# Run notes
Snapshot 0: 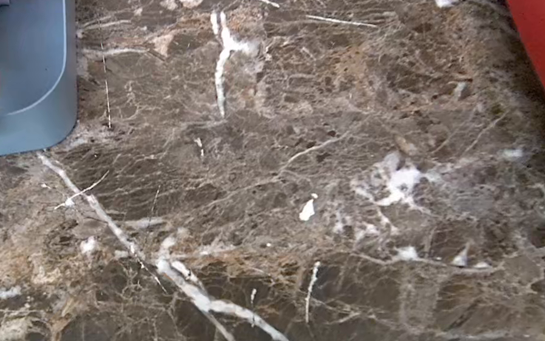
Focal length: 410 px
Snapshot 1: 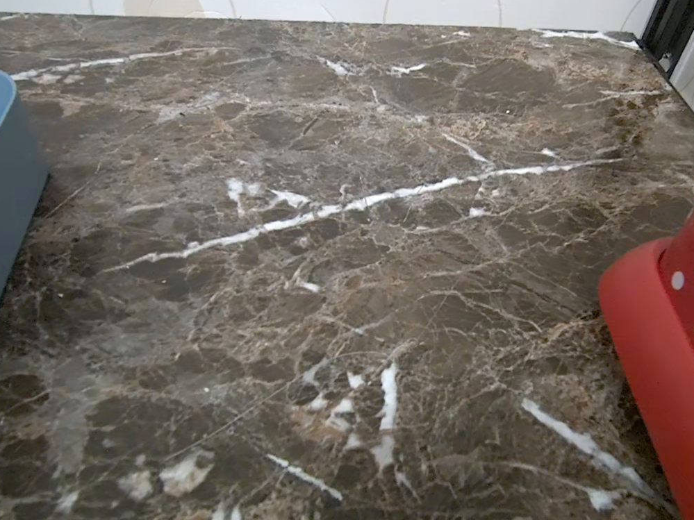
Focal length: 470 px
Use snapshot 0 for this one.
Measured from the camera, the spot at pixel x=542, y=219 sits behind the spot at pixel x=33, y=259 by 4.5 centimeters.
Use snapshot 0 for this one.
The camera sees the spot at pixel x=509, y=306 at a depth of 20.9 centimeters.
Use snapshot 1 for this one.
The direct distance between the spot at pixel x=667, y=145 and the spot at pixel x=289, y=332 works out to 25.9 centimeters.
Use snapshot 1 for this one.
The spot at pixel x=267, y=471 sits 16.6 centimeters from the camera.
